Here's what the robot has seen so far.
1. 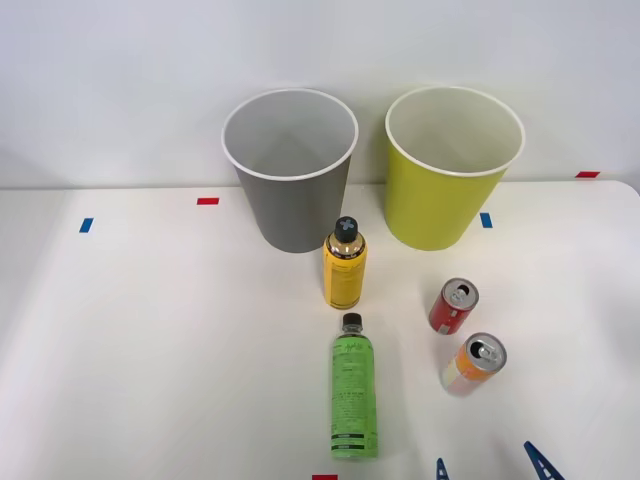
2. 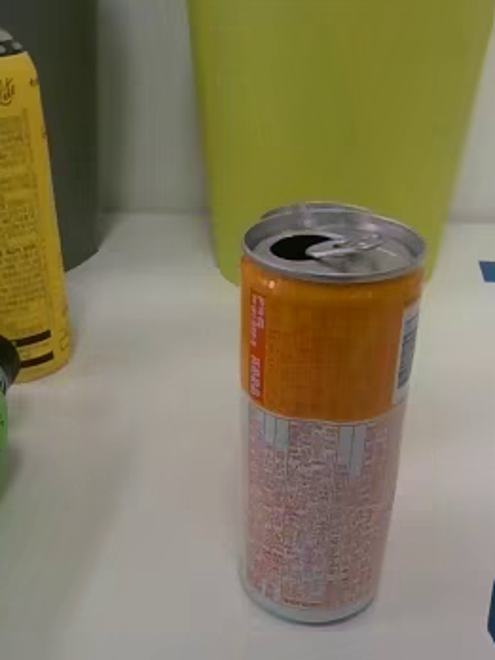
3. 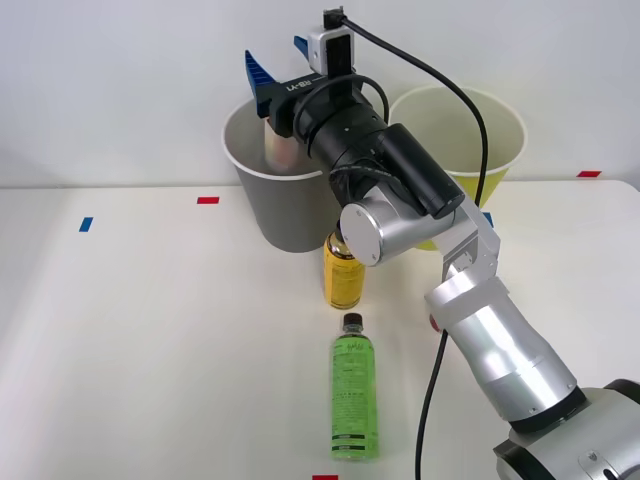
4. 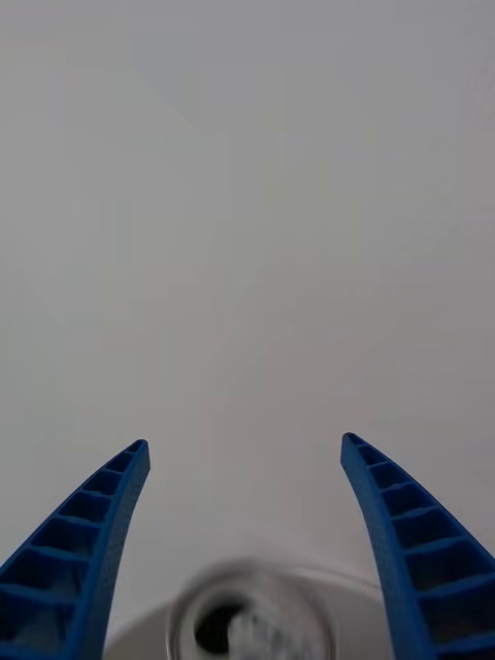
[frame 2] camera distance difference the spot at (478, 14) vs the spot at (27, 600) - 16.2 cm
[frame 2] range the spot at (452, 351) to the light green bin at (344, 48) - 17.7 cm
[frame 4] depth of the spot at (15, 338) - 28.4 cm
